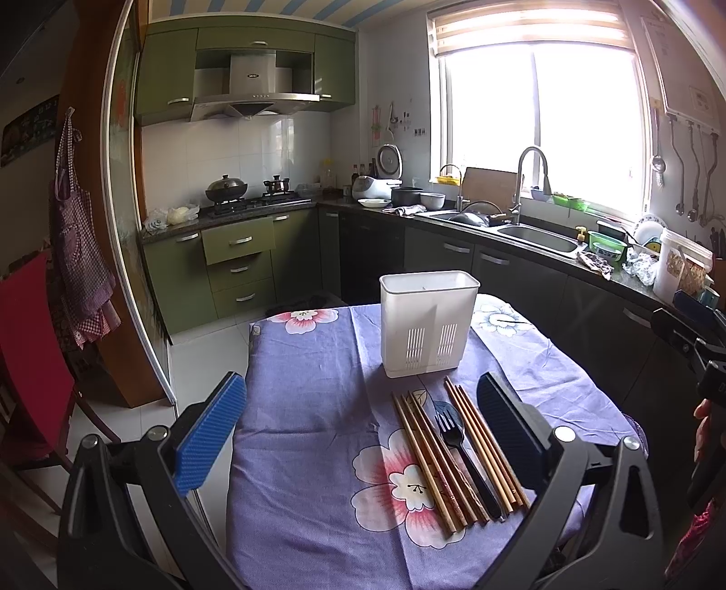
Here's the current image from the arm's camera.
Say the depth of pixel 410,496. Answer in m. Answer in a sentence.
The z-distance from the camera to pixel 410,496 is 0.252 metres.
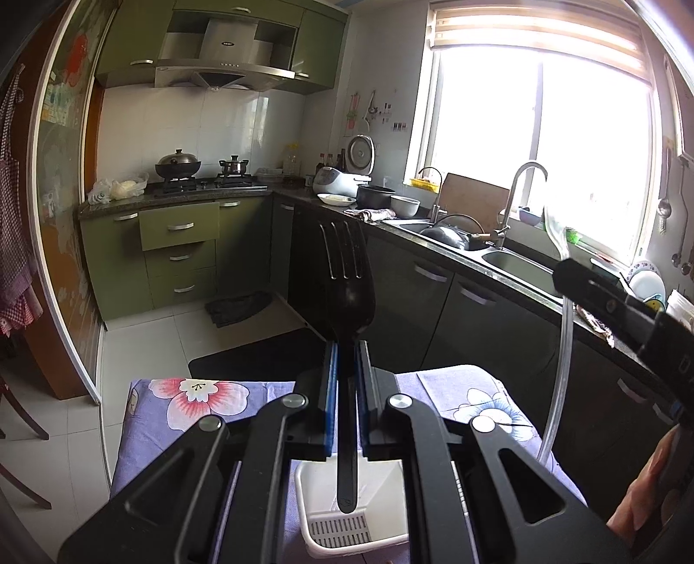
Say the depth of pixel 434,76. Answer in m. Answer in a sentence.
The z-distance from the camera to pixel 434,76 is 1.247 metres.
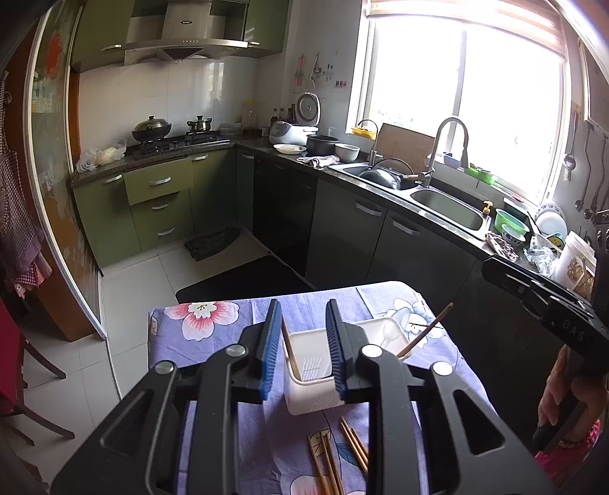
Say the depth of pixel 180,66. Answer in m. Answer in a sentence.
The z-distance from the camera to pixel 180,66 is 1.332 metres.
